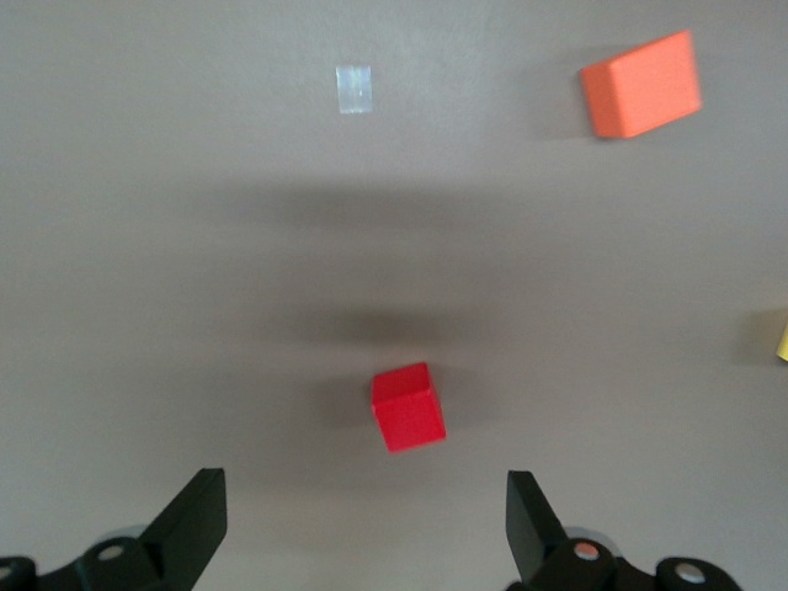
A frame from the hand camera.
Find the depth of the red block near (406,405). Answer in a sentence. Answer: Relative to the camera, the red block near (406,405) sits at a depth of 37.5 cm.
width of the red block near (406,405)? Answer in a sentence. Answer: The true width of the red block near (406,405) is 5.1 cm.
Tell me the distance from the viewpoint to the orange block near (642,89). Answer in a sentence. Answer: The camera's distance to the orange block near (642,89) comes out to 29.8 cm.
